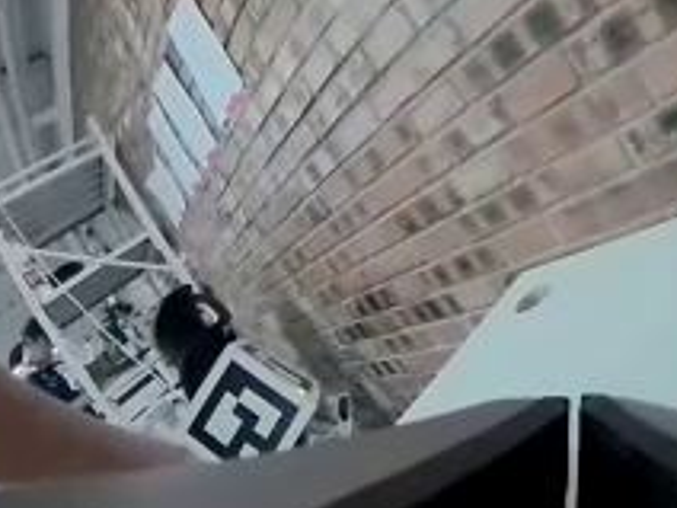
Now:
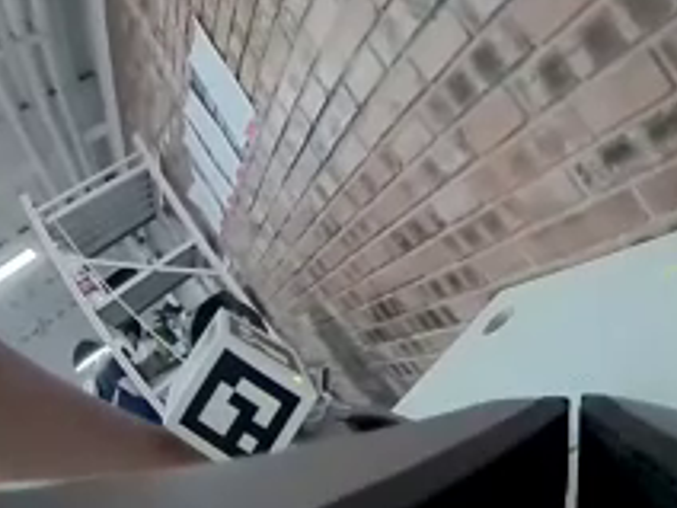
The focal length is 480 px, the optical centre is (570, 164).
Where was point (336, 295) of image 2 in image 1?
[314, 289]
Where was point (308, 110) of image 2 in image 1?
[310, 79]
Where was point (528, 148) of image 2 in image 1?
[577, 115]
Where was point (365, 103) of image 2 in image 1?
[385, 71]
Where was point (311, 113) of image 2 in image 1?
[314, 83]
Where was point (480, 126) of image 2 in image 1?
[524, 92]
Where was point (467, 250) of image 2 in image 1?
[486, 230]
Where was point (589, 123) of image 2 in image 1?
[650, 87]
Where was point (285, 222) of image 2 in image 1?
[262, 208]
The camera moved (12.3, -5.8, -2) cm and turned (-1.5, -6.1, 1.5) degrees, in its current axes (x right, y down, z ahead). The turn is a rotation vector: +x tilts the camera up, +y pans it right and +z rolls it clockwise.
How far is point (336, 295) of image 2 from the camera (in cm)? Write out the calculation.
Match in image 1: (314, 289)
Lens distortion: too large to triangulate
Depth by eye ≈ 128.8 cm
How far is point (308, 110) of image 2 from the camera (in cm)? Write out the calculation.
Match in image 1: (310, 79)
Lens distortion: too large to triangulate
Depth by eye ≈ 86.8 cm
